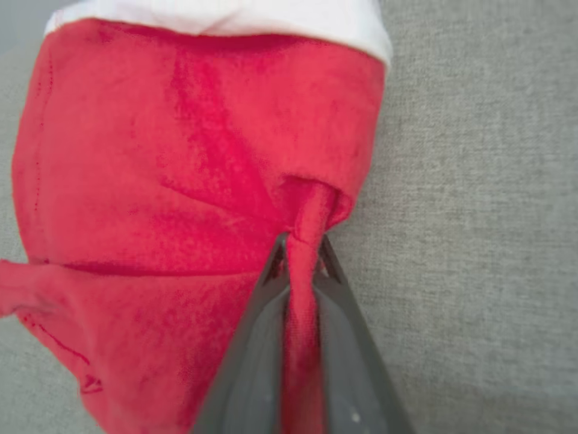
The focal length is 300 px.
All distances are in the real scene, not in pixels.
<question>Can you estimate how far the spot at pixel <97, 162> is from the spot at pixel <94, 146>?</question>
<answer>approximately 0.7 cm</answer>
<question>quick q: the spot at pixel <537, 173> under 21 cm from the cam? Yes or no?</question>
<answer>yes</answer>
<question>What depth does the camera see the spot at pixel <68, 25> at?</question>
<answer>approximately 12.8 cm</answer>
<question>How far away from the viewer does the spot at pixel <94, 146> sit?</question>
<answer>approximately 12.5 cm</answer>
